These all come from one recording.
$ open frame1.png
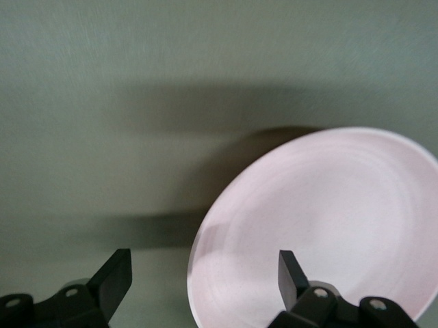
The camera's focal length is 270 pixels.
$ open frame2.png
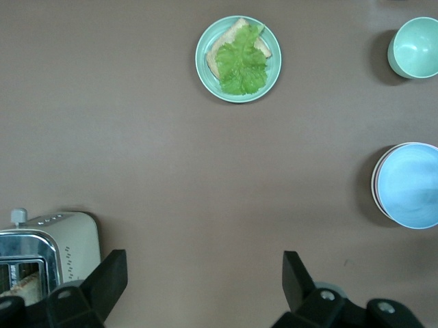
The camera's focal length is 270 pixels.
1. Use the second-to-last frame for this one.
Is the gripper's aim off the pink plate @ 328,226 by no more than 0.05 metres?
nope
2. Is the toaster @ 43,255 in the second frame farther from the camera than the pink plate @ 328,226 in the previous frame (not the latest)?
yep
